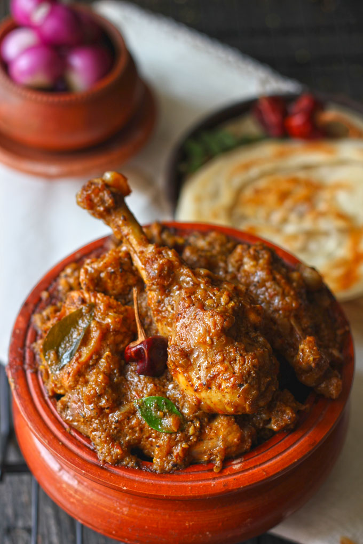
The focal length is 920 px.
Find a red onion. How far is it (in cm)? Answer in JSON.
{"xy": [37, 67], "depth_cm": 66.9}
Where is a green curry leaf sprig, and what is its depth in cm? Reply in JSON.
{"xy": [210, 147], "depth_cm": 72.5}
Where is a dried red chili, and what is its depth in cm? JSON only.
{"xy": [146, 349], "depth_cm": 43.2}
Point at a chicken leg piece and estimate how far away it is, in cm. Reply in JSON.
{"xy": [193, 314], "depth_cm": 42.4}
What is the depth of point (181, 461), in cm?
43.0
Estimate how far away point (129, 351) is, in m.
0.438
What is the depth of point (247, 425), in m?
0.439
